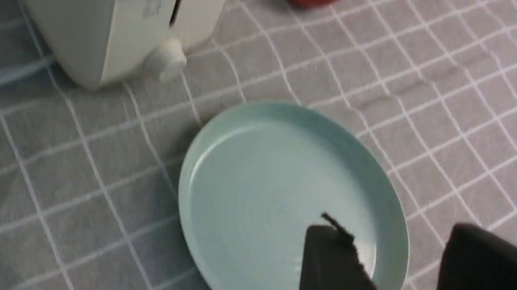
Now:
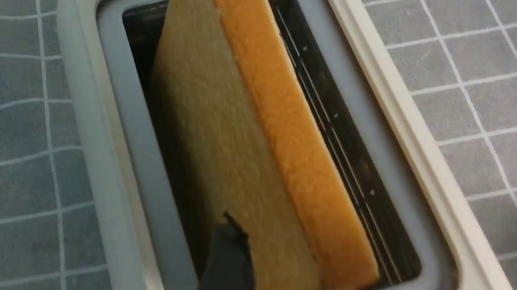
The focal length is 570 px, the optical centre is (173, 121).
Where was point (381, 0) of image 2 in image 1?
out of view
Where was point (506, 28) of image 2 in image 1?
out of view
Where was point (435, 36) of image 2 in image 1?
out of view
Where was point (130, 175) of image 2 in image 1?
out of view
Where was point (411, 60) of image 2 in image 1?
out of view
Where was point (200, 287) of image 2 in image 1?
on the gripper
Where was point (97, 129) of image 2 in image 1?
out of view
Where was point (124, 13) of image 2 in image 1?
out of view
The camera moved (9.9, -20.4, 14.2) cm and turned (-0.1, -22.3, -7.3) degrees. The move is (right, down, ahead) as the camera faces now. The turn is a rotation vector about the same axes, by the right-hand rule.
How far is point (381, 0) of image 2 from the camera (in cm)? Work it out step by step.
In image 1: out of view, so can't triangulate
Depth by eye ≈ 45.2 cm
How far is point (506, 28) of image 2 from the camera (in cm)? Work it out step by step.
In image 1: out of view, so can't triangulate
Depth by eye ≈ 44.5 cm
